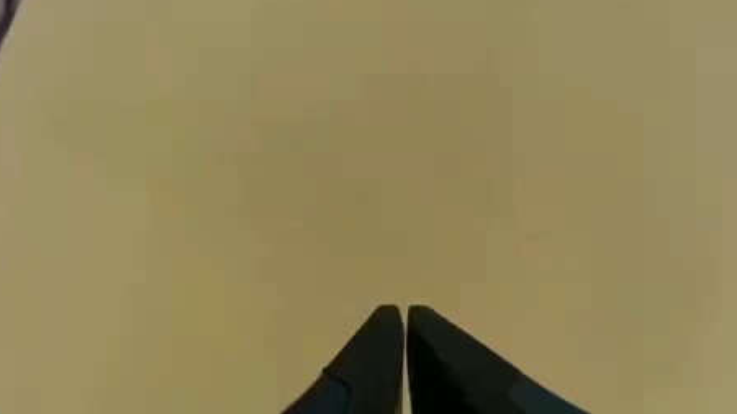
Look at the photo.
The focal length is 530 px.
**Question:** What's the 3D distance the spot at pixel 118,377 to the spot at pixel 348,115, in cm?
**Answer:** approximately 10.2 centimetres

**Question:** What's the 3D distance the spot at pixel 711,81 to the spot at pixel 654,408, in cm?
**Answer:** approximately 10.4 centimetres

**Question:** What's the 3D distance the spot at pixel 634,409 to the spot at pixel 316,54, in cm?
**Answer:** approximately 15.1 centimetres

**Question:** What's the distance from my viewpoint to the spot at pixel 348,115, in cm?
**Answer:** approximately 14.6 centimetres

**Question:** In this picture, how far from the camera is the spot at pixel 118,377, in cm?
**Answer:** approximately 15.2 centimetres

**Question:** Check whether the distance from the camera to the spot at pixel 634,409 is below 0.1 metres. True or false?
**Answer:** false

